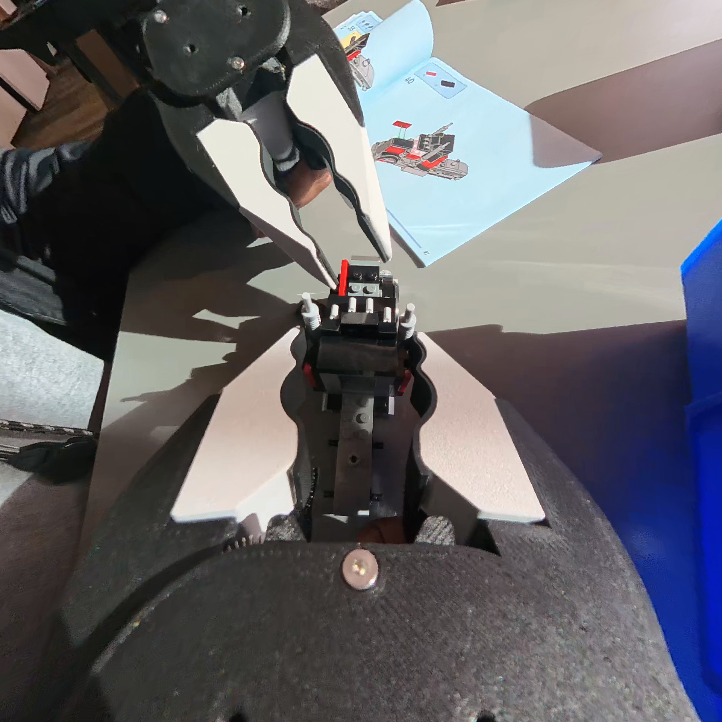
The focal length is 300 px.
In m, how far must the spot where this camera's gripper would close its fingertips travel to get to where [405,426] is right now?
0.056

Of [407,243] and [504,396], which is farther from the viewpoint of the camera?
[407,243]

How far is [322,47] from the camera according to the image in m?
0.149

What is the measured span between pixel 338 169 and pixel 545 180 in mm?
135

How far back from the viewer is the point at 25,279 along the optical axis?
0.248 m

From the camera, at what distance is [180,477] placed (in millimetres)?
68

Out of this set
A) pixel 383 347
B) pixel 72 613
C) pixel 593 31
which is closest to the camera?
pixel 72 613

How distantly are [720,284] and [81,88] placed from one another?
5.241 metres

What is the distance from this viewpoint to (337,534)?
150 mm

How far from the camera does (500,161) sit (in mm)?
209

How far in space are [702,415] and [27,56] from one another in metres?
6.231

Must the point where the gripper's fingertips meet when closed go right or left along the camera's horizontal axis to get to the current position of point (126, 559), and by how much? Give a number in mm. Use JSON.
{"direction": "left", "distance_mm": 40}

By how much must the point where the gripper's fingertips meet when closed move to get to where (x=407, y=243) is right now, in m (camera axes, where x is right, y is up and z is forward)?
(0.033, 0.066, 0.054)

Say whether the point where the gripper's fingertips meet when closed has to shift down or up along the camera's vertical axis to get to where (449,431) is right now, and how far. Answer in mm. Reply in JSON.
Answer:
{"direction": "down", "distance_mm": 34}

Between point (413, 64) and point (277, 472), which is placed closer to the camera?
point (277, 472)

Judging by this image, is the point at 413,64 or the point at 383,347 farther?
the point at 413,64

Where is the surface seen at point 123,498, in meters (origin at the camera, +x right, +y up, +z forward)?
(-0.050, -0.029, 0.064)

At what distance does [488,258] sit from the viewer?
184 mm

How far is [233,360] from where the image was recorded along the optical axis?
8.47 inches

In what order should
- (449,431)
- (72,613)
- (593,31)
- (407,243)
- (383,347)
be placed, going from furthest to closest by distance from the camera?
(593,31), (407,243), (383,347), (449,431), (72,613)

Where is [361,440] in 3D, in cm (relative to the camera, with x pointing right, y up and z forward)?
(0.0, -3.7, 14.3)

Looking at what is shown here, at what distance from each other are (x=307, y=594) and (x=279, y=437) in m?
0.038

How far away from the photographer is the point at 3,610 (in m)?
0.157

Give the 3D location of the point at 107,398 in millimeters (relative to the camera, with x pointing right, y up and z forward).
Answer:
(-200, -30, 239)

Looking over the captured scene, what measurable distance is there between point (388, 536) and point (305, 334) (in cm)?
9.7

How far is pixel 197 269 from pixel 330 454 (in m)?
0.208

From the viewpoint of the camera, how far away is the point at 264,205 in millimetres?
153
